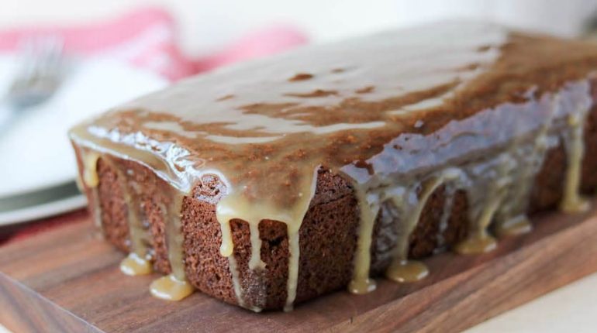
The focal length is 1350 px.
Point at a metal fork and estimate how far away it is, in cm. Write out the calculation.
Location: (36, 73)
Edge pixels: (18, 111), (53, 37)
Apparent span = √((53 - 18)² + (111 - 37)²) = 82 px
Actual span ≈ 6.0 cm
Depth = focal length × actual span / apparent span = 1350 × 6.0 / 82 = 98.8 cm
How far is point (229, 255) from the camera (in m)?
0.693
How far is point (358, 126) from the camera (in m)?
0.716
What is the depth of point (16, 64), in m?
1.027
